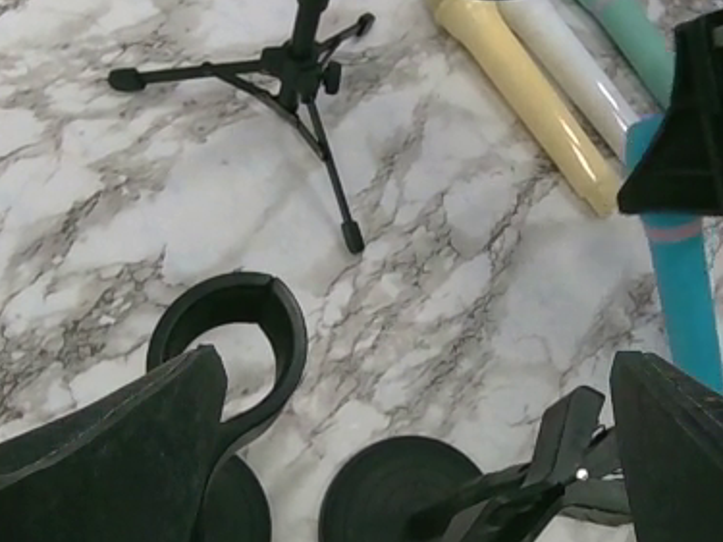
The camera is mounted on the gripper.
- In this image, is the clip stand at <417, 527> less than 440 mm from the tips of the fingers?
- yes
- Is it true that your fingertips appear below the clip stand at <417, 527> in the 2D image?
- no
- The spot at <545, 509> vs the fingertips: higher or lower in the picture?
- lower
